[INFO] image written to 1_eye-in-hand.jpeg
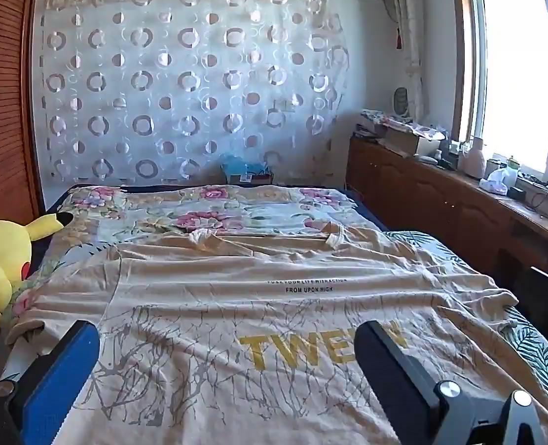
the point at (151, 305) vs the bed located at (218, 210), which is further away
bed located at (218, 210)
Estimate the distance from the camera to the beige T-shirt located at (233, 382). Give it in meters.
0.23
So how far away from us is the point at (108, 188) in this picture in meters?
1.30
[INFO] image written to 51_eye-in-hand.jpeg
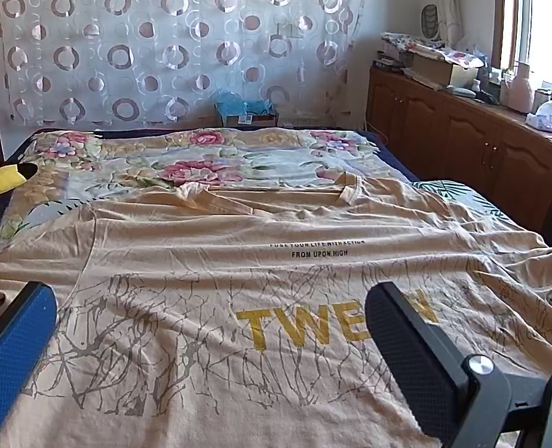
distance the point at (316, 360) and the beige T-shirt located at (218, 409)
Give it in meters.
0.08
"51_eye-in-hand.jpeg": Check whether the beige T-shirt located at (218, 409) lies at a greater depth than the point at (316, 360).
No.
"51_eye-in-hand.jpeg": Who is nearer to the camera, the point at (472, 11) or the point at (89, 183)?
point at (89, 183)
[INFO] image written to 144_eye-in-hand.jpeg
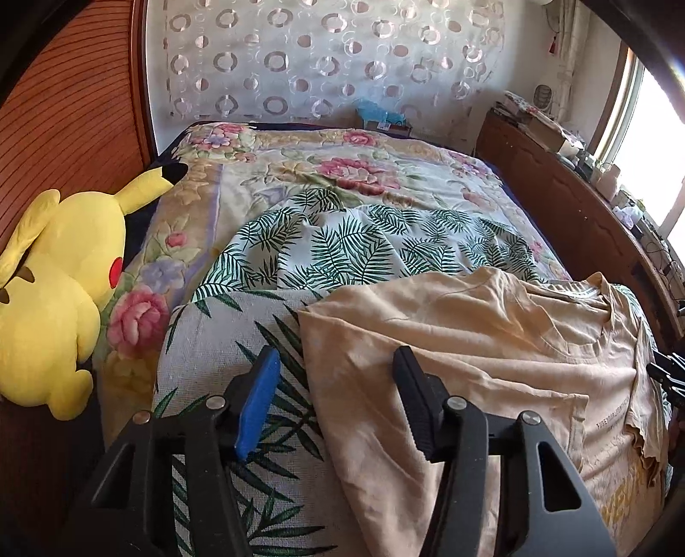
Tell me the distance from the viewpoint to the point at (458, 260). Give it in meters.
0.57
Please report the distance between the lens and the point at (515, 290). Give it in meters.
0.16
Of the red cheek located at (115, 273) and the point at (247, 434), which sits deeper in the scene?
red cheek located at (115, 273)
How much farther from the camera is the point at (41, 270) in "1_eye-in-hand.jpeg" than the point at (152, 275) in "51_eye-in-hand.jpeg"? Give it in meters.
0.31
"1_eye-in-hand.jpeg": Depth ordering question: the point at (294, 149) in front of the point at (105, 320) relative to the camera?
No.
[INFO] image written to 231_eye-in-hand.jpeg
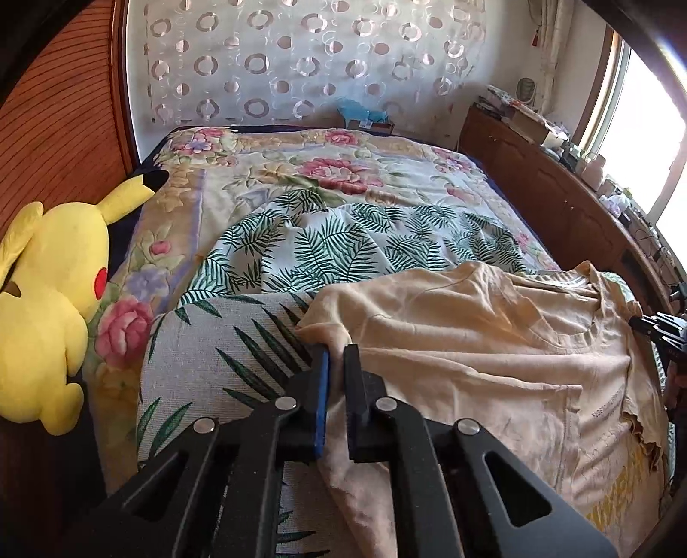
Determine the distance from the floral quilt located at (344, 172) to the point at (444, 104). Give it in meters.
1.39
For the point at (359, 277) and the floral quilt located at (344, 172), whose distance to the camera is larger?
floral quilt located at (344, 172)
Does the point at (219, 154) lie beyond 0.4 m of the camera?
Yes.
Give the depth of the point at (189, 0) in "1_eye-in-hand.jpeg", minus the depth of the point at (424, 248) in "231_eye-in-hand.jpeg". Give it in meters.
1.02
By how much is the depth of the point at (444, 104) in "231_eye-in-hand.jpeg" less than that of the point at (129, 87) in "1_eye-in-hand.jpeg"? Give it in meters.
0.28
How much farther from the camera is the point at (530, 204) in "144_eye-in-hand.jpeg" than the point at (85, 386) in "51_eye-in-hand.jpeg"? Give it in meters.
1.05
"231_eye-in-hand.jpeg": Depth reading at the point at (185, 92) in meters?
1.12
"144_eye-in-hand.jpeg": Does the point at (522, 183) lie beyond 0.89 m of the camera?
Yes.
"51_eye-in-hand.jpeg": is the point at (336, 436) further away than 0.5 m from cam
No.
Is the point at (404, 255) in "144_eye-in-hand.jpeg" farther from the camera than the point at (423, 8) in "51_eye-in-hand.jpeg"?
No.
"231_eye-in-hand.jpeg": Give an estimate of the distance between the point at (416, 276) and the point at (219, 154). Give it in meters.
0.89
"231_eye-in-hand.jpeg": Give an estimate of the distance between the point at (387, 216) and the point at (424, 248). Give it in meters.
0.13
